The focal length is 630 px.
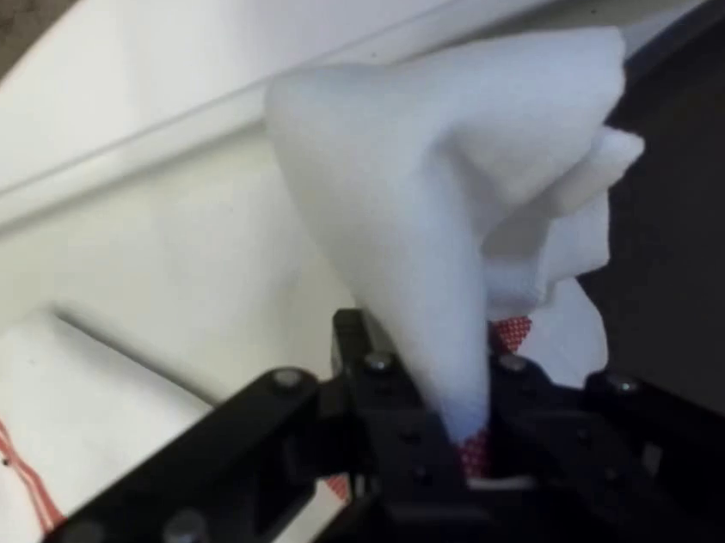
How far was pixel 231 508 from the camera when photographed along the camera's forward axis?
0.094m

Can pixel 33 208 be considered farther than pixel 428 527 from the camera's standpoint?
Yes

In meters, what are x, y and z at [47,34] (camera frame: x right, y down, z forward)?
(-0.127, -0.096, 0.241)

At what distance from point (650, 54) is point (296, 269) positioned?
0.495 ft

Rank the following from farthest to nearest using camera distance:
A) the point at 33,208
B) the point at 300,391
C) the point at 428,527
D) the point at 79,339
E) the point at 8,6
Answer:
the point at 8,6
the point at 79,339
the point at 33,208
the point at 300,391
the point at 428,527

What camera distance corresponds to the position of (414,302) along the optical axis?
12.9cm

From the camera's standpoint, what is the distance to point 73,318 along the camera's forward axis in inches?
11.22

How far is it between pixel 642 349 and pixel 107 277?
0.770 ft

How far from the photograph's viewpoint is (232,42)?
24.1 cm

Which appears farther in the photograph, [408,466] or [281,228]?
[281,228]

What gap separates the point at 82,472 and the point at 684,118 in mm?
293

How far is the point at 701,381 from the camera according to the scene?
0.934 ft

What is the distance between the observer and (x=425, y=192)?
13.3cm

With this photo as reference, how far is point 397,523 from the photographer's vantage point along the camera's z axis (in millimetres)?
83

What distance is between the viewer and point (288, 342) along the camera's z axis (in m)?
0.287

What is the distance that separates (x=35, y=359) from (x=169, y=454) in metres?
0.206

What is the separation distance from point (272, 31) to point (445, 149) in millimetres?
134

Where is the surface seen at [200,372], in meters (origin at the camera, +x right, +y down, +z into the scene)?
(-0.077, 0.048, 0.294)

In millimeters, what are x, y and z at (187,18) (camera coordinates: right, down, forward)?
(-68, -98, 238)

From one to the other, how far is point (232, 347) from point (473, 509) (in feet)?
0.714

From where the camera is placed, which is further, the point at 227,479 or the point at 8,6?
the point at 8,6

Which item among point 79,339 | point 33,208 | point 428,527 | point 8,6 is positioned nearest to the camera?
point 428,527

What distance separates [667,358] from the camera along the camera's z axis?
0.924 ft
